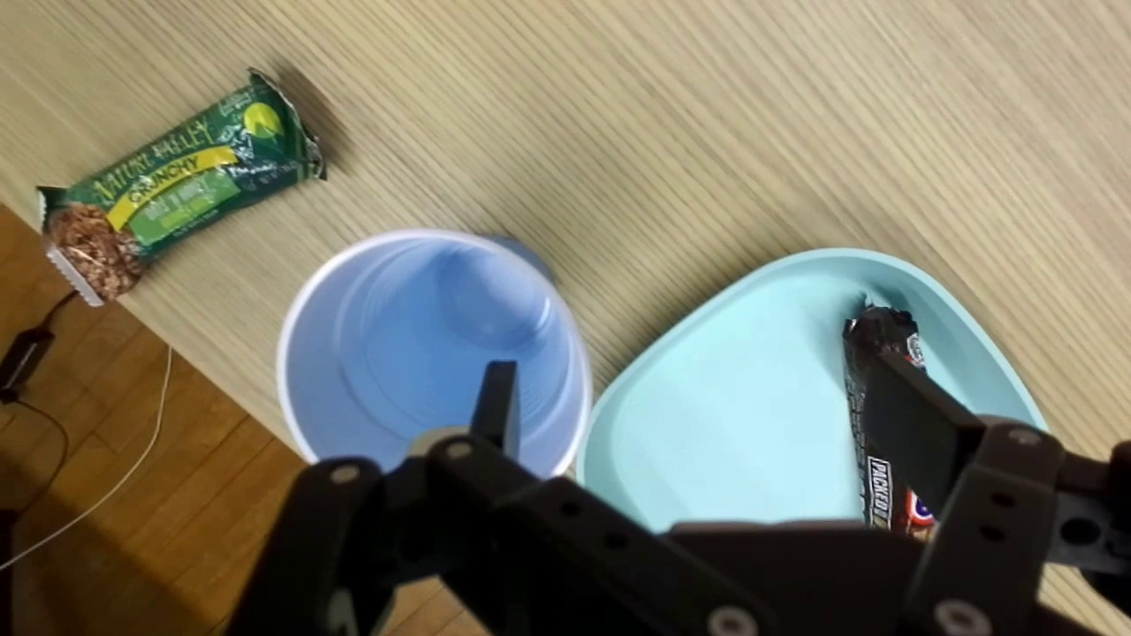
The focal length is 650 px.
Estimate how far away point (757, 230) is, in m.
0.29
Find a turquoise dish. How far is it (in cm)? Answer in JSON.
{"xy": [733, 424], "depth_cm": 31.1}
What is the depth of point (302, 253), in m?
0.30
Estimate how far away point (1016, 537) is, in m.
0.09
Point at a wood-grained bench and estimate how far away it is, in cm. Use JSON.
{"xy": [752, 107], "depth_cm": 27.8}
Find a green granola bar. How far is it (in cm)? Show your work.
Pixel: (186, 182)
Opposite edges: (49, 258), (298, 116)
Apparent size = √((298 - 49)² + (258 - 116)²) = 287 px
Physical size ≈ 12.8 cm
Depth = focal length · physical size / apparent size = 650 · 12.8 / 287 = 29.0 cm
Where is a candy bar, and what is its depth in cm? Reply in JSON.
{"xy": [879, 482], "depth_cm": 29.8}
